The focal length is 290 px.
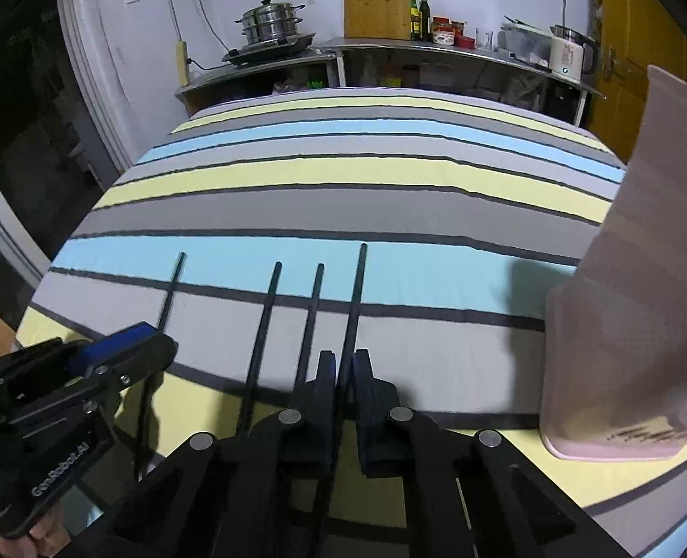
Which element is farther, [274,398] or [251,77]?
[251,77]

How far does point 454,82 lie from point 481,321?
1446 millimetres

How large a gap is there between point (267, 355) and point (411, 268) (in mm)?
90

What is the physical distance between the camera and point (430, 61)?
3.350ft

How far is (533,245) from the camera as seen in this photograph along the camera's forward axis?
16.1cm

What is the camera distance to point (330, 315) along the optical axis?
0.144m

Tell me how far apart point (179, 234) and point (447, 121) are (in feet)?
1.017

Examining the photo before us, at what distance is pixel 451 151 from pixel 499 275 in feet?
0.484

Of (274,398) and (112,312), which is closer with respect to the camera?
(274,398)

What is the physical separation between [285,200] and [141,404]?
0.563 ft

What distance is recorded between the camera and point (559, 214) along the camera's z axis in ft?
0.586

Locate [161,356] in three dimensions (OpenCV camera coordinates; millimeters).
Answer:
(-98, 41, 127)

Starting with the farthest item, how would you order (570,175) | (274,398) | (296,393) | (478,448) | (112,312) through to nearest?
(570,175)
(112,312)
(274,398)
(296,393)
(478,448)

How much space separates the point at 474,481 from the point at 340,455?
2.43 inches

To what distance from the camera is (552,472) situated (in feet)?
0.264

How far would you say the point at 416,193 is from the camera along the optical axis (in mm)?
199

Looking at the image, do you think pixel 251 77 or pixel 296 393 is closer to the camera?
pixel 296 393

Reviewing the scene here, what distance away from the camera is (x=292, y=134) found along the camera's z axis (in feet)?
0.954

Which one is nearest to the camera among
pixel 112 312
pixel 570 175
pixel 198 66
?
pixel 112 312

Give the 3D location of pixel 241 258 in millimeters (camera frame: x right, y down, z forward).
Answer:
(-66, -14, 177)

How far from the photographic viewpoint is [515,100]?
3.316 feet

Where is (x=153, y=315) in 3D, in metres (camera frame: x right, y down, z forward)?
(-0.124, 0.023, 0.156)

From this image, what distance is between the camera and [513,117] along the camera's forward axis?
31.3 cm
